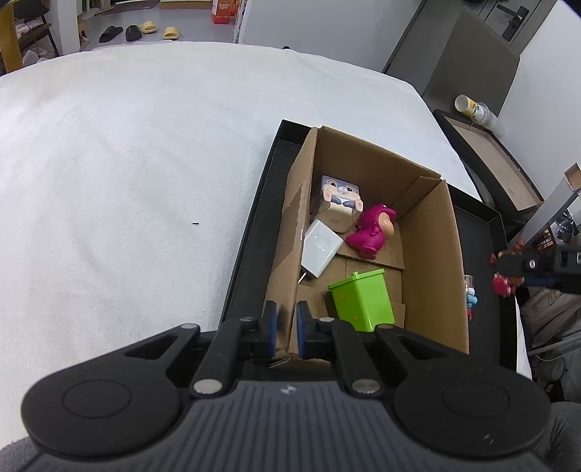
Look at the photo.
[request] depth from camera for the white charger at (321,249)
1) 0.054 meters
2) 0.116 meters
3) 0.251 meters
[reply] 3)
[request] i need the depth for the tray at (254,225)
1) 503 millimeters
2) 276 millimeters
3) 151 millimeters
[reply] 2)
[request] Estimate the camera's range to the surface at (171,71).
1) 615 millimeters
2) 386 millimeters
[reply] 2)
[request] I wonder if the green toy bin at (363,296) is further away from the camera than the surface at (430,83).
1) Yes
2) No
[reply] 2)
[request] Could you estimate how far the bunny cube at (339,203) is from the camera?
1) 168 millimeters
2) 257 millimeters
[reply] 2)
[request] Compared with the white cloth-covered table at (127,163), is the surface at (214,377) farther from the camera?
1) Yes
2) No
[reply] 2)
